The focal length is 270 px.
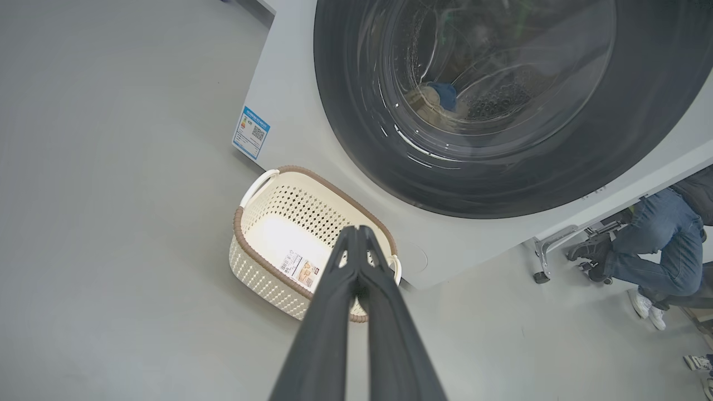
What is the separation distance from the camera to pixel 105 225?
0.415 m

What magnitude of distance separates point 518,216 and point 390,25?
0.377 m

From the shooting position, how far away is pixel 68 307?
339 mm

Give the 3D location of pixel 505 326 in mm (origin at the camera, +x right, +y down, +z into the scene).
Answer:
(460, 405, 823)

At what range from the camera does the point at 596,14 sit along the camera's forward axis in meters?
0.307

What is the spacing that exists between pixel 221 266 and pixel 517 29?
1.946 ft

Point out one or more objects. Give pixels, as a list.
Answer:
- clothes (431,102)

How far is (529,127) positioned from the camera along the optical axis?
41.3 centimetres

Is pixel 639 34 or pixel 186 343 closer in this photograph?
pixel 639 34

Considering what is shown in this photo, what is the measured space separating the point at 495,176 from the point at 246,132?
0.488m

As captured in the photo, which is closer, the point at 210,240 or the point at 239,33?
the point at 210,240

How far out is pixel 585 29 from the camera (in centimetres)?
32.0

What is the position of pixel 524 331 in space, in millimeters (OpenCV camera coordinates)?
(545, 442, 862)

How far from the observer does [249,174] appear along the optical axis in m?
0.629

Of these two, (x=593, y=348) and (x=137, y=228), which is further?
(x=593, y=348)

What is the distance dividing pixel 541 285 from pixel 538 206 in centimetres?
94.1

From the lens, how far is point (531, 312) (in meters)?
0.954

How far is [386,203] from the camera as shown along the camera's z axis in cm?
55.1
